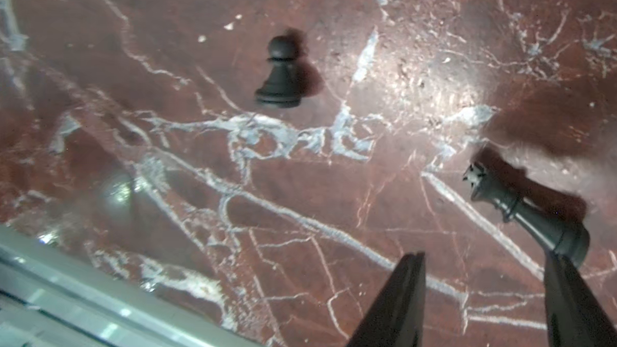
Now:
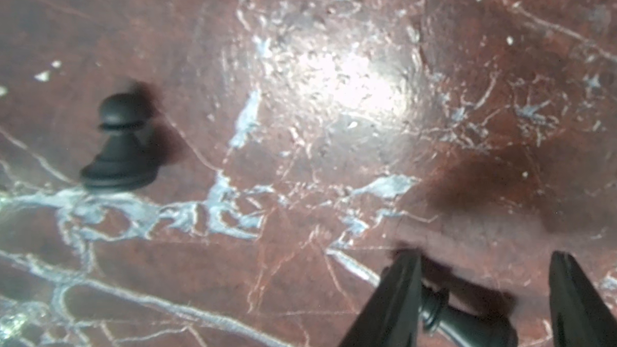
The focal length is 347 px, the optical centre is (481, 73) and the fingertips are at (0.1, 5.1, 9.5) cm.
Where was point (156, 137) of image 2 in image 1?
[301, 73]
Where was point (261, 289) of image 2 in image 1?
[368, 206]
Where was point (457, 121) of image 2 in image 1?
[532, 55]
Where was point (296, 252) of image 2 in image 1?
[397, 174]
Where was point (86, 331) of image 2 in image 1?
[238, 236]
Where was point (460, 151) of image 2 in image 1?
[535, 82]
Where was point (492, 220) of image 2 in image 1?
[562, 148]
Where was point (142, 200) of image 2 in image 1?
[286, 125]
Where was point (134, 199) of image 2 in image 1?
[281, 125]
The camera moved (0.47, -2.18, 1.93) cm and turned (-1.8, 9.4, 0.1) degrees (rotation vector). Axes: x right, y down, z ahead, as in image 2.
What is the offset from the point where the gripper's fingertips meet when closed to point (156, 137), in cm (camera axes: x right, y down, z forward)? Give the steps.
Same point in image 1: (301, 73)
Lens distortion: small
With the camera's turn undone = (301, 73) rotated by (1.8, -9.4, -0.1) degrees = (221, 62)
Parallax in y = 62 − 137 = -75 px
Pixels from centre = 62 − 73 = -11 px
Depth = (focal length × move down − pixels from centre × move ahead) ÷ parallax = (347 × (-2.18) − (-11) × 1.93) ÷ (-75) = (-756.46 − (-21.23)) ÷ (-75) = -735.23 ÷ (-75) = 9.8 cm
Right of the camera = (x − centre x) × depth ÷ focal length = (156 − 481) × 9.8 ÷ 347 = -9.2 cm
Down from the camera = (y − centre y) × depth ÷ focal length = (137 − 73) × 9.8 ÷ 347 = 1.8 cm
Offset = (right, down, depth) − fingertips = (-9.2, 1.8, 9.8) − (0.1, 5.1, 9.5) = (-9.3, -3.3, 0.3) cm
If I closed now, would that point be between the fingertips? no
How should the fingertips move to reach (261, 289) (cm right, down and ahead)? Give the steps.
Same point in image 1: (368, 206)
Lens distortion: small
With the camera's turn undone = (368, 206) rotated by (1.8, -9.4, -0.1) degrees = (303, 203)
Parallax in y = 203 − 289 = -86 px
Pixels from centre = 203 − 73 = 130 px
Depth = (focal length × move down − pixels from centre × move ahead) ÷ parallax = (347 × (-2.18) − 130 × 1.93) ÷ (-86) = (-756.46 − 250.9) ÷ (-86) = -1007.36 ÷ (-86) = 11.7 cm
Right of the camera ≈ -7.4 cm
Down from the camera ≈ 6.8 cm
Offset = (right, down, depth) − fingertips = (-7.4, 6.8, 11.7) − (0.1, 5.1, 9.5) = (-7.5, 1.7, 2.2) cm
If I closed now, would that point be between the fingertips? no
